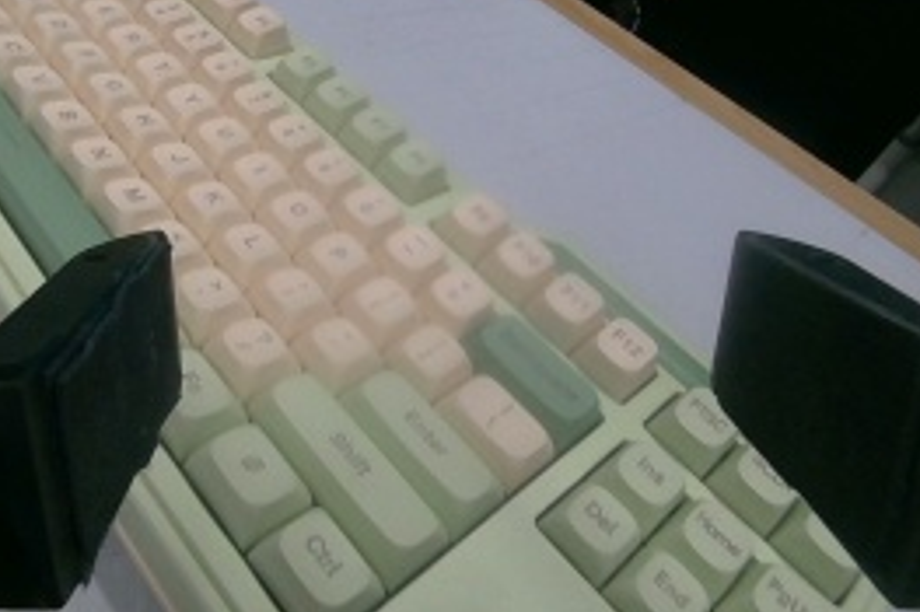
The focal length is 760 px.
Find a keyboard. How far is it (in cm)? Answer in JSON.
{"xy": [456, 491], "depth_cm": 16.3}
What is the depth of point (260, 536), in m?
0.150
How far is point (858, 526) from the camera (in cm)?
7.5
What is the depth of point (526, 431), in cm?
17.9
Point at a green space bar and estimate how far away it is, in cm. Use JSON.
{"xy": [47, 211], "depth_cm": 19.0}
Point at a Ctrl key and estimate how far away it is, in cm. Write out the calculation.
Position in the image: (313, 571)
Edge pixels: (281, 603), (355, 550)
Apparent span = √((355 − 281)² + (603 − 550)²) = 91 px
Real span ≈ 1.7 cm
Distance = focal length × real span / apparent span = 760 × 1.7 / 91 = 14.2 cm
